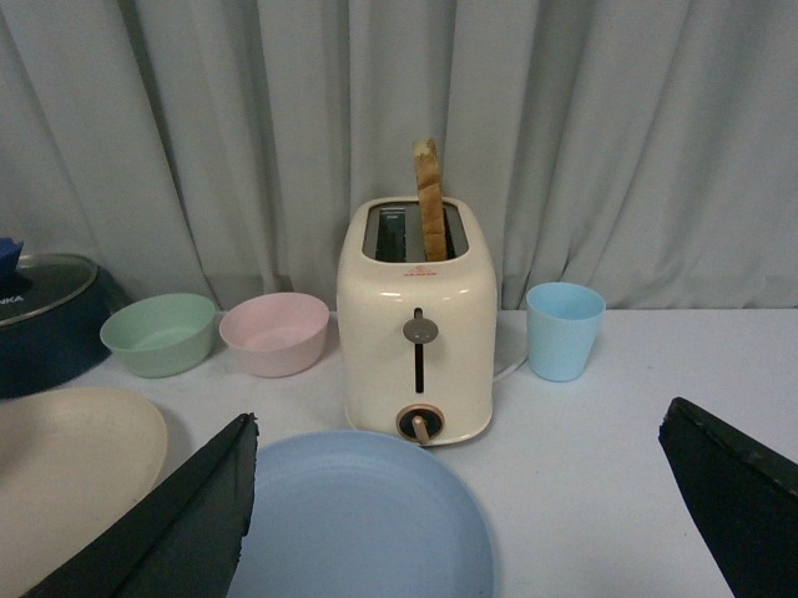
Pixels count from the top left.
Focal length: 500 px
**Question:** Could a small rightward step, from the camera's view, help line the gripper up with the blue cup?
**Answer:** yes

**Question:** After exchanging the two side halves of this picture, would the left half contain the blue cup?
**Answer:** yes

